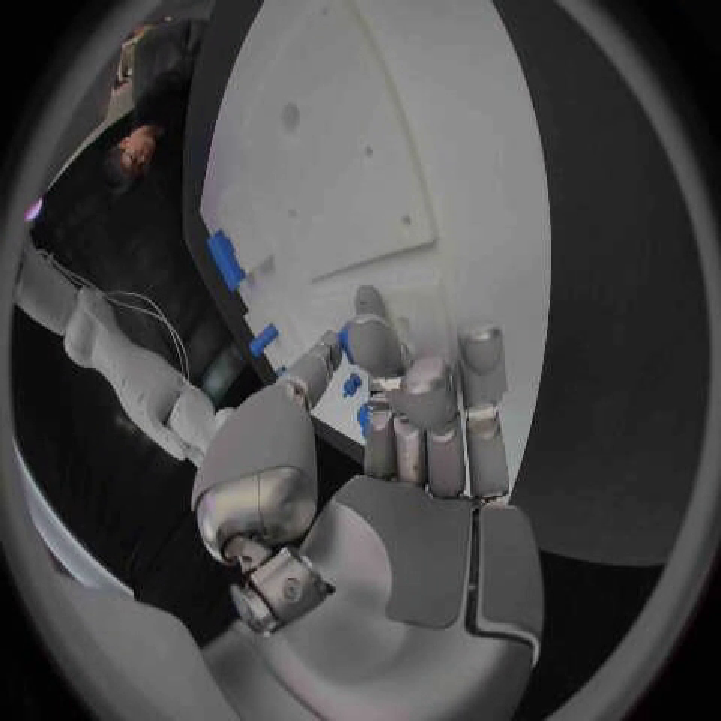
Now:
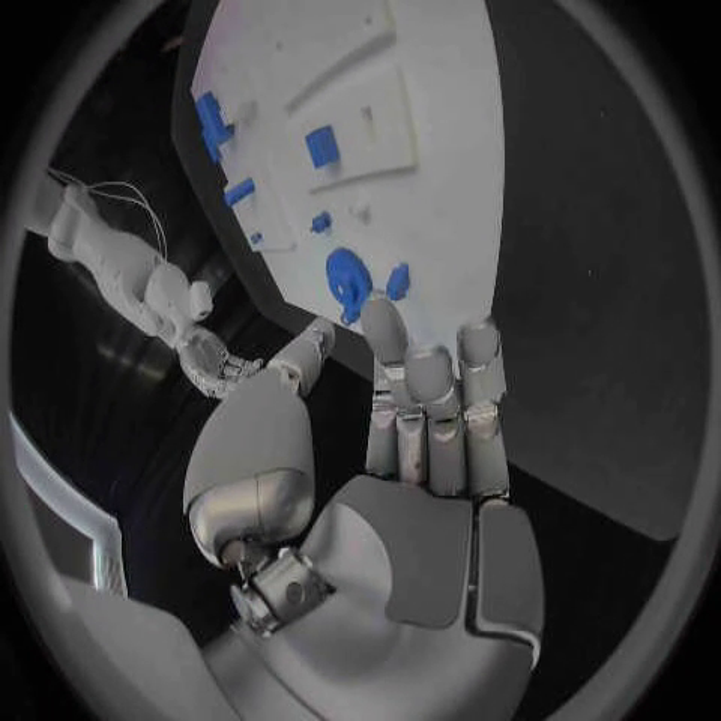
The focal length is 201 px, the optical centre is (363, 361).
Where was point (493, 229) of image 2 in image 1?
[526, 419]
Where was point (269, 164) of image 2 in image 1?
[293, 318]
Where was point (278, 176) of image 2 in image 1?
[304, 332]
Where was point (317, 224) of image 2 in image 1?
[351, 392]
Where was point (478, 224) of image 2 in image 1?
[513, 416]
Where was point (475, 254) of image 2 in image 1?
[508, 434]
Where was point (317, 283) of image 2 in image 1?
[348, 418]
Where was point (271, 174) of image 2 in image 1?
[295, 328]
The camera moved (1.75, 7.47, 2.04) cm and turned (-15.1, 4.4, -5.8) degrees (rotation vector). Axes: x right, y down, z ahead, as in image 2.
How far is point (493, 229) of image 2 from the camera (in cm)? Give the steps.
Match in image 1: (526, 419)
Lens distortion: too large to triangulate
Depth ≈ 9.6 cm
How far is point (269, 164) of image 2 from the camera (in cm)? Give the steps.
Match in image 1: (293, 318)
Lens distortion: too large to triangulate
Depth ≈ 16.8 cm
